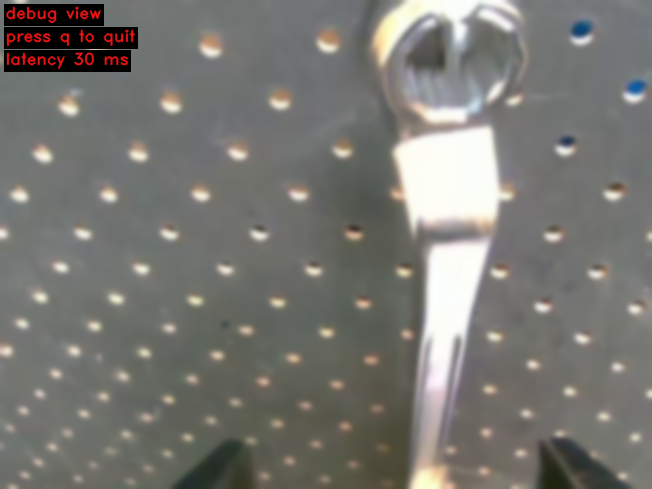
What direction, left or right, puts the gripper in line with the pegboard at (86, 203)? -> left
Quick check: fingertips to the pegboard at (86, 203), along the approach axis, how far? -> 7.3 centimetres
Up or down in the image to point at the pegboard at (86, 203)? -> up
